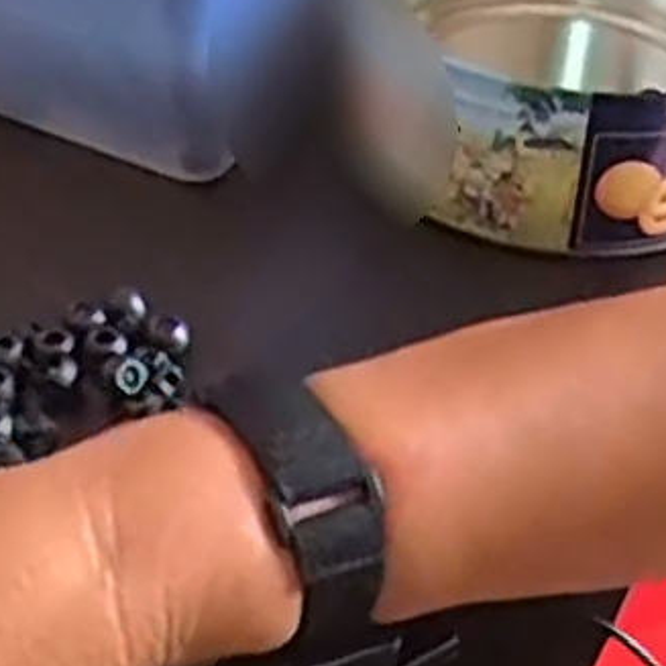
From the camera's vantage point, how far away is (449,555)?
30.3 cm

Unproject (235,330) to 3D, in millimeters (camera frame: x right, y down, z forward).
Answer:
(-44, -1, 585)

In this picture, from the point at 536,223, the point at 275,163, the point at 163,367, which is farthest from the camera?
the point at 275,163

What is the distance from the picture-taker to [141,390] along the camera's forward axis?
443 mm

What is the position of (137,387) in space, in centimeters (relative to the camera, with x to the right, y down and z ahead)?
(-6.7, 1.9, 44.3)

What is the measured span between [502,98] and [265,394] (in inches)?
7.75

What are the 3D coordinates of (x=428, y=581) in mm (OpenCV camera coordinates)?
(23, 61, 306)

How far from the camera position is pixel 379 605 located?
0.31m

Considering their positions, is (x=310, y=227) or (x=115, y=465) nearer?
(x=115, y=465)

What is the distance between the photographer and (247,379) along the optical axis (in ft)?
1.95

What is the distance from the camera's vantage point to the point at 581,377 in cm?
31.3

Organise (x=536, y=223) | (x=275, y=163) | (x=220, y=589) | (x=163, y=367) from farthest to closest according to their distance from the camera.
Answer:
(x=275, y=163) → (x=536, y=223) → (x=163, y=367) → (x=220, y=589)

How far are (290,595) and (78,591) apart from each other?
1.82 inches

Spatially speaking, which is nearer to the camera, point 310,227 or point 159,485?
point 159,485

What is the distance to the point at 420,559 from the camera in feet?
0.99

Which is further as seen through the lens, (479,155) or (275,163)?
(275,163)

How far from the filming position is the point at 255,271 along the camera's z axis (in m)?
0.57

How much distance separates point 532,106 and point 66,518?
256mm

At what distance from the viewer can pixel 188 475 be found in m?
0.29

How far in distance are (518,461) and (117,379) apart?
0.600ft

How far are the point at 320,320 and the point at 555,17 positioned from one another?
0.625 ft

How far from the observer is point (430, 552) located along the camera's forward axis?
0.991ft

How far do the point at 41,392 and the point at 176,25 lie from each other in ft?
0.47
